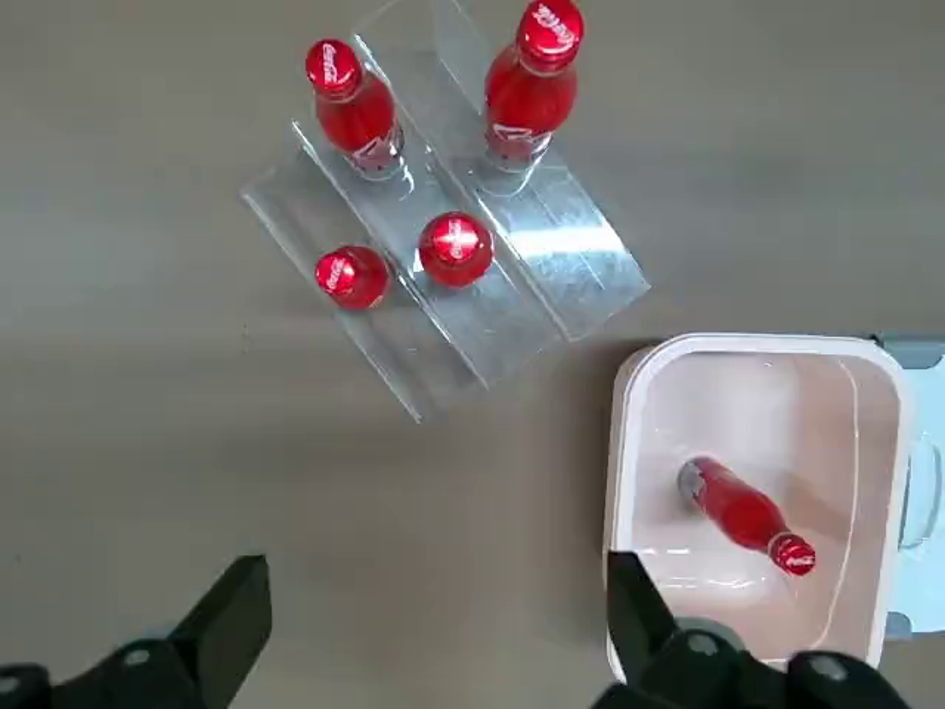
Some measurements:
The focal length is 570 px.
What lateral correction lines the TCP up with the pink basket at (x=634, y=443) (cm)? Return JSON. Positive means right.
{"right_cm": 13.7}
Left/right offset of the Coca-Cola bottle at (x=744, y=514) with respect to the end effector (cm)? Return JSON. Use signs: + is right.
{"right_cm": 24.2}
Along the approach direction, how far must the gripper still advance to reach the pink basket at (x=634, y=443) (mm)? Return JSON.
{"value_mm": 304}
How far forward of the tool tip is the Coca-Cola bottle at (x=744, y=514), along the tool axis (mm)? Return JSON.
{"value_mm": 327}
